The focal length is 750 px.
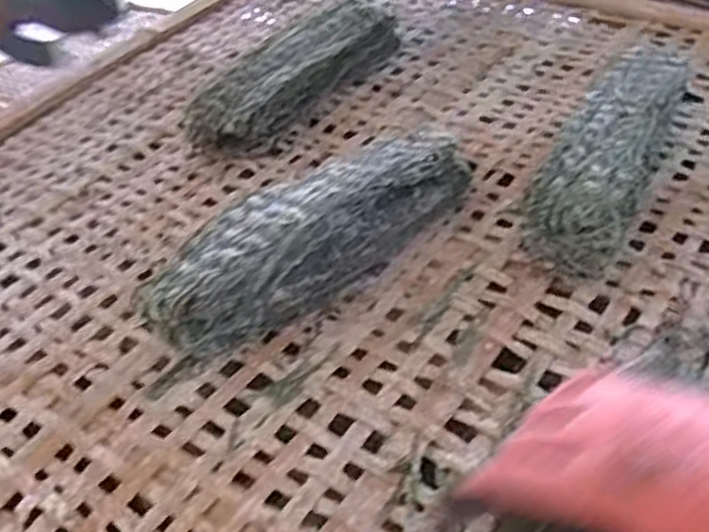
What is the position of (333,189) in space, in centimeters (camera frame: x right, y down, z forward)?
(-1.2, -4.7, 47.0)

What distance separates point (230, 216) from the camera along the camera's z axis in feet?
1.538

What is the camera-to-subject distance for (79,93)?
30.07 inches

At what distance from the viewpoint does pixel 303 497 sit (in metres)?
0.369

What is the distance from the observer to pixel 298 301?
18.07 inches

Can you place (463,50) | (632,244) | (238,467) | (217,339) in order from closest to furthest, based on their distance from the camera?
(238,467), (217,339), (632,244), (463,50)

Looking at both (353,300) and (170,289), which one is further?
(353,300)

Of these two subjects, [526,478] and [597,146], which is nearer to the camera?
[526,478]

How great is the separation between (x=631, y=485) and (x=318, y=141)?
1.440 feet

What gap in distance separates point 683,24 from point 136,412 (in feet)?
2.042

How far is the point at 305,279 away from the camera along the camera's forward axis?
0.463m

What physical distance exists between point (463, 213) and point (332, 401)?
0.183 meters

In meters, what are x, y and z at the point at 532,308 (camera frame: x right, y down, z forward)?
(0.109, 0.026, 0.449)

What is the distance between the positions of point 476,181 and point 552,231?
0.380 feet

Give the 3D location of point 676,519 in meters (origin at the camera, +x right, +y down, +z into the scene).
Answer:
(0.107, 0.084, 0.238)

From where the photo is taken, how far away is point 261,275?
0.427 m

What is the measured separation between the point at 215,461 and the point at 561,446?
0.200 m

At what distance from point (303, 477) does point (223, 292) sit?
4.27 inches

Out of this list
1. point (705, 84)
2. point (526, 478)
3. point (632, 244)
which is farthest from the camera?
point (705, 84)

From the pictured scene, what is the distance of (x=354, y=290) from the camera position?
1.581ft

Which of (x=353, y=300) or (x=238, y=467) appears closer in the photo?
(x=238, y=467)

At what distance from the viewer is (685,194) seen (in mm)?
521

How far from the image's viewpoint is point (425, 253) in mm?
498
